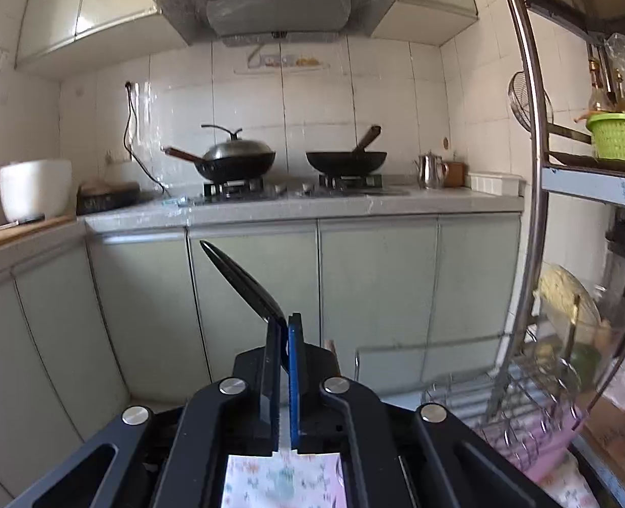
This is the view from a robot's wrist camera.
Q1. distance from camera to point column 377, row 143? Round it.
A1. Close to 139 centimeters.

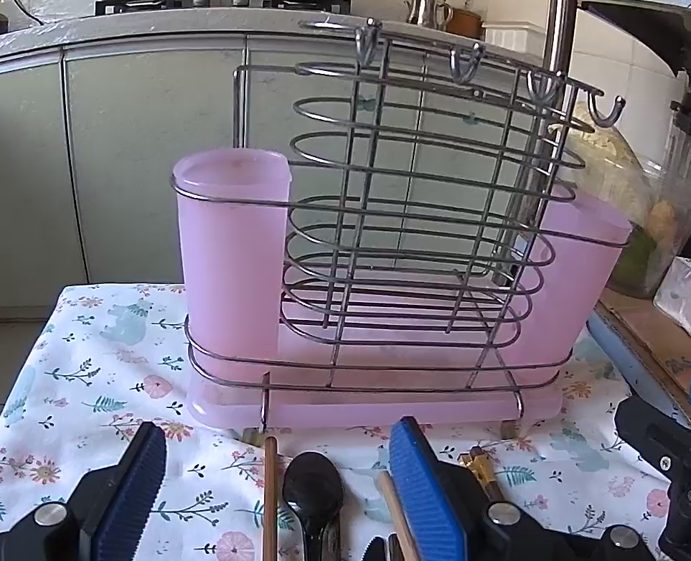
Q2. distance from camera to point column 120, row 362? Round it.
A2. Close to 29 centimeters.

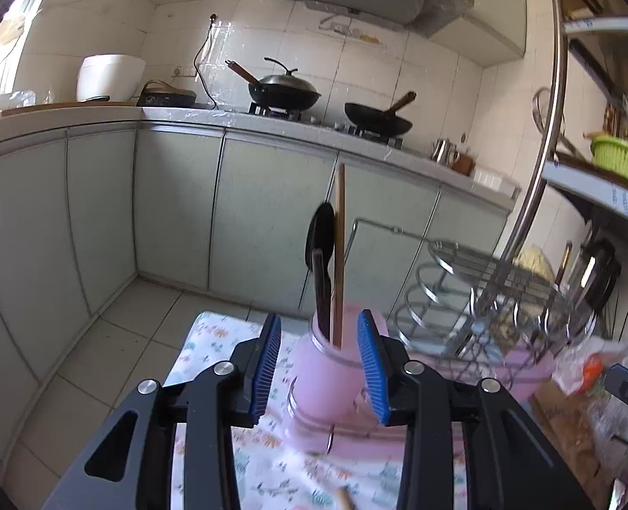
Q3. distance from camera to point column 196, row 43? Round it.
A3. Close to 100 centimeters.

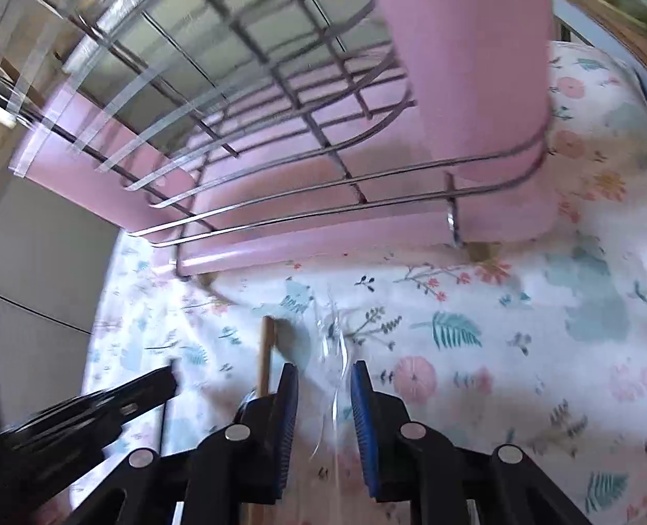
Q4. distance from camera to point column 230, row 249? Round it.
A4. Close to 18 centimeters.

